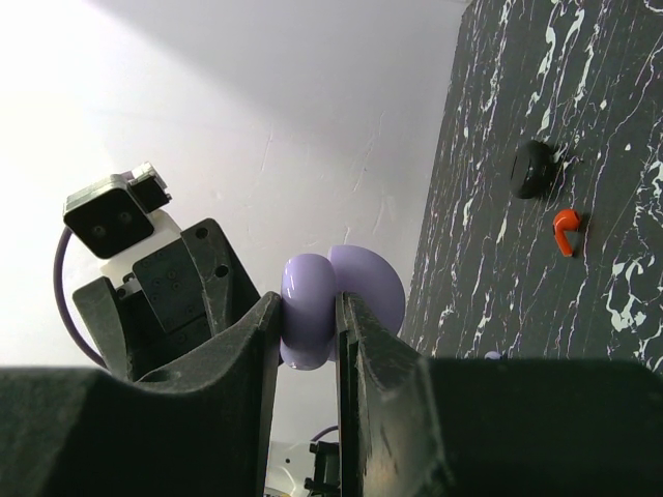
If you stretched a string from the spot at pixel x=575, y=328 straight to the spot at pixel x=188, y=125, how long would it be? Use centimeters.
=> 74 cm
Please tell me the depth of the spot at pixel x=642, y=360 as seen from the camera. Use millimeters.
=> 206 mm
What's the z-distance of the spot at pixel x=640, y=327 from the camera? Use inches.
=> 8 in
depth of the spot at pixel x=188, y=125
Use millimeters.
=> 786 mm
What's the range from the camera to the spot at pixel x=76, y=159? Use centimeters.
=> 79 cm
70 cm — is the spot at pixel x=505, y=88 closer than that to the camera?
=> Yes
